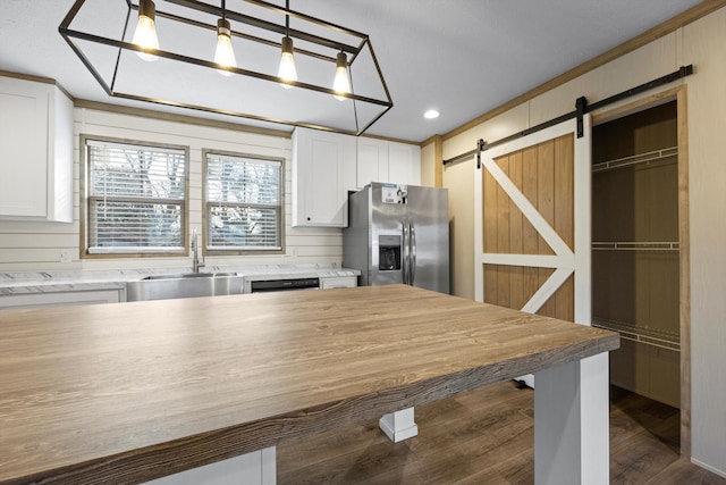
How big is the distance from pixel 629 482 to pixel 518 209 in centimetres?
200

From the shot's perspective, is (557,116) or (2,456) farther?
(557,116)

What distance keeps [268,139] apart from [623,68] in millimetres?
3221

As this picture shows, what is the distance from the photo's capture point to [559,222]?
2547 millimetres

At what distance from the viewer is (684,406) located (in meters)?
1.80

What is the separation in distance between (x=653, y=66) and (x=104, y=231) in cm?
455

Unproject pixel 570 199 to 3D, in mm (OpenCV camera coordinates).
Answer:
(1599, -333, 2467)

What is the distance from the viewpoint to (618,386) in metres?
2.72

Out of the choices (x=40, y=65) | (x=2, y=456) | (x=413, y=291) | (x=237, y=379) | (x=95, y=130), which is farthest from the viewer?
(x=95, y=130)

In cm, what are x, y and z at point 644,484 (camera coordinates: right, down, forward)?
(142, 122, 161)

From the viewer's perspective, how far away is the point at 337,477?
64.8 inches

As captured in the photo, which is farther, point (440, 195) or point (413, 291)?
point (440, 195)

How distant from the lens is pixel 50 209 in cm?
260

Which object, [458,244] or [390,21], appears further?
[458,244]

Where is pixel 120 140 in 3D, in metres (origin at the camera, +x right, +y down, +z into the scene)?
(-2.33, -0.98, 3.08)

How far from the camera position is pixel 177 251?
10.8ft

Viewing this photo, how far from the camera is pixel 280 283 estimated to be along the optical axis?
3100mm

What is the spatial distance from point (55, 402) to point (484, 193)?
339 cm

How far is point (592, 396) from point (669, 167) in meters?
2.47

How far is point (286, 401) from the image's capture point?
53 cm

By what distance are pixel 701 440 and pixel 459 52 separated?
2.73m

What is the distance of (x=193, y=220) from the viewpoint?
3.34 meters

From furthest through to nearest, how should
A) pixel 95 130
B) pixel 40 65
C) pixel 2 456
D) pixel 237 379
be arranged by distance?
1. pixel 95 130
2. pixel 40 65
3. pixel 237 379
4. pixel 2 456
